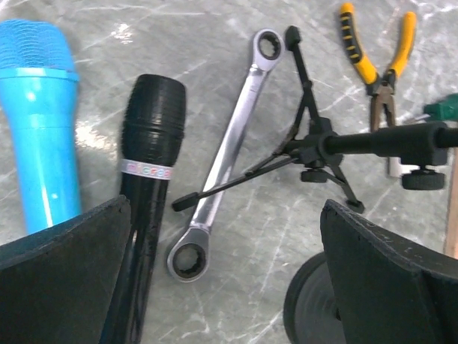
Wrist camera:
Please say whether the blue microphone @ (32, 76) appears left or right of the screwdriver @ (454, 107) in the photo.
Left.
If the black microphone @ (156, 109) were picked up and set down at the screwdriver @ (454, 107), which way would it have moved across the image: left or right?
Right.
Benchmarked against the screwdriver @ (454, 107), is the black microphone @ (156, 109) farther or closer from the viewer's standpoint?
Closer.
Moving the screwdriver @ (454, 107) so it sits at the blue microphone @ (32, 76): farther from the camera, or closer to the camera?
Closer.
